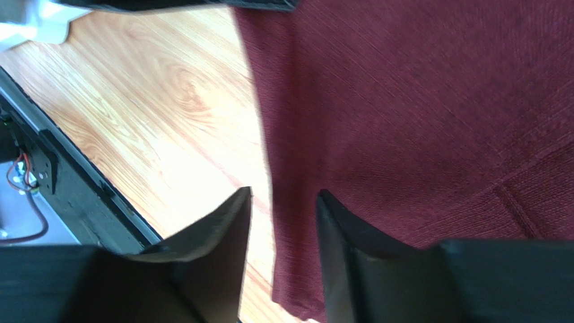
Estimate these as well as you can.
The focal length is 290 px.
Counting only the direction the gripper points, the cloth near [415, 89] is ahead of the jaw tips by 27 mm.
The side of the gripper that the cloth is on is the right.
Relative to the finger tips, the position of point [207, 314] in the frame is lower.
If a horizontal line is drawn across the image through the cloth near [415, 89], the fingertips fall below it.
